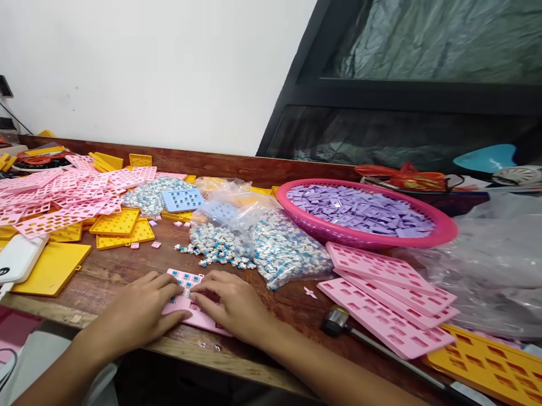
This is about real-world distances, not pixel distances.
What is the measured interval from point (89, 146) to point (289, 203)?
32.47 inches

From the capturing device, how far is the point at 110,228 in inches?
13.36

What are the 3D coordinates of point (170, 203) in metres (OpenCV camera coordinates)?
(-0.273, 0.002, 0.474)

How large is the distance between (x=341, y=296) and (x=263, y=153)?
596mm

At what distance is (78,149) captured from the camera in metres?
0.509

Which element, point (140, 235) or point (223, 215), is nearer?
point (140, 235)

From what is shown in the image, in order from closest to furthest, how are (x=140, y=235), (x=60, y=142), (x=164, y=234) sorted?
(x=140, y=235) < (x=164, y=234) < (x=60, y=142)

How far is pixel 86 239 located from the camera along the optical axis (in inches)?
11.82

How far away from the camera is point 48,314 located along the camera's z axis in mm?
159

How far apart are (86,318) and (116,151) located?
76.2 cm

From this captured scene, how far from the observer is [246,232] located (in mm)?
489

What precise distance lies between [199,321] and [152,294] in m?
0.111

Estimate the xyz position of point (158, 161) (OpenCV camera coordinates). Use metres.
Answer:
(-0.436, -0.239, 0.655)

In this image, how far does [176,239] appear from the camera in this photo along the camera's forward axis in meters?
0.416

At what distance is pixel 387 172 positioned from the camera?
0.771 metres

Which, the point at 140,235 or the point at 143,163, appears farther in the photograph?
the point at 143,163

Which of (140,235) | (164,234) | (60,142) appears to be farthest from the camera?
(60,142)

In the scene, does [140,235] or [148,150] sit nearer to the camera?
[140,235]

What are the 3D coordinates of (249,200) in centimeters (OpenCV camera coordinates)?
(-6.5, -1.1, 65.7)

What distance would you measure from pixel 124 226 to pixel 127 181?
9.86 inches

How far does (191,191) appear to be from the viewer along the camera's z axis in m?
0.538

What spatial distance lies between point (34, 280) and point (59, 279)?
0.044 meters

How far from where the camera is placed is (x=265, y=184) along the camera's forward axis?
0.815 m
